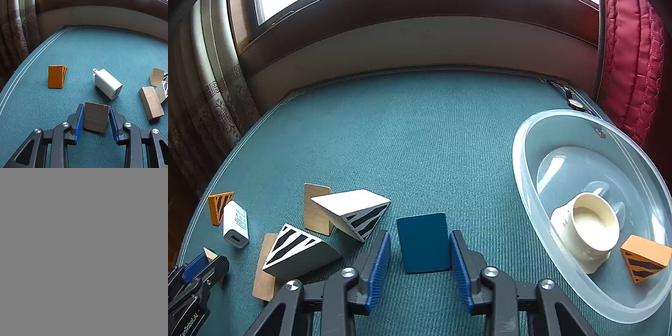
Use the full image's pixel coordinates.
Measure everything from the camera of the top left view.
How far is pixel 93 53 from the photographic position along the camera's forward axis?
0.239 m

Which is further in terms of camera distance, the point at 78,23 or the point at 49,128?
the point at 78,23

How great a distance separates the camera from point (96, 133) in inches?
4.41

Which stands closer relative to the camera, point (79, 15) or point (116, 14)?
point (116, 14)

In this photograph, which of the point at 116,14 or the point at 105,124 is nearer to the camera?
the point at 105,124

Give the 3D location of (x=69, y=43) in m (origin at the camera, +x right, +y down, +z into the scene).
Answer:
(-0.053, -0.135, 0.291)

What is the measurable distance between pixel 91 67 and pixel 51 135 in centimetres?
15.9

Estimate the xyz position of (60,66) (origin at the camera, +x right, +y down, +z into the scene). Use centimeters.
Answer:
(-4.2, -3.0, 16.2)

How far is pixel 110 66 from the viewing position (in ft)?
0.650

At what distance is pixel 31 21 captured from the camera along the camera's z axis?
1.343 feet

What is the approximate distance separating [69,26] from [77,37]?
0.648 feet

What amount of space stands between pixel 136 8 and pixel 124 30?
0.479ft

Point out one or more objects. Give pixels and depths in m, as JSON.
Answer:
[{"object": "long wooden block", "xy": [151, 105], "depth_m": 0.113}, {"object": "white charger", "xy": [108, 84], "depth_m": 0.130}, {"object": "teal table mat", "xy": [111, 52], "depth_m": 0.240}, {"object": "orange wedge", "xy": [55, 76], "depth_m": 0.164}, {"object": "brown wooden block", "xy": [96, 117], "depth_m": 0.106}]

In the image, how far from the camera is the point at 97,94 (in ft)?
0.501

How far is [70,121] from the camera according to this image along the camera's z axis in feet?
0.281

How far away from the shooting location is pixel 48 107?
0.141 meters

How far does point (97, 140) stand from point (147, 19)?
0.560 meters

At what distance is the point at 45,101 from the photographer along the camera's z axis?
0.149 meters
